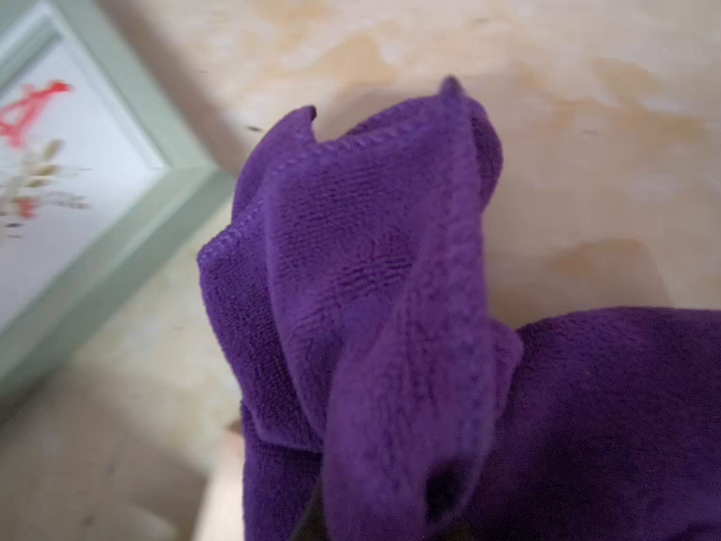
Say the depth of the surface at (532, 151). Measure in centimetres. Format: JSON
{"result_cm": 12.3}
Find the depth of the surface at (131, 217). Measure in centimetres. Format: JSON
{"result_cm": 13.3}
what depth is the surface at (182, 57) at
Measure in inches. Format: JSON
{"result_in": 6.1}
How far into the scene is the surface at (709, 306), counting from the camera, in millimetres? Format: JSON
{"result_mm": 105}
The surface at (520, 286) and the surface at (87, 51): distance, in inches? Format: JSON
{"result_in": 8.7}
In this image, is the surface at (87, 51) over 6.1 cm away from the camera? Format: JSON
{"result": true}
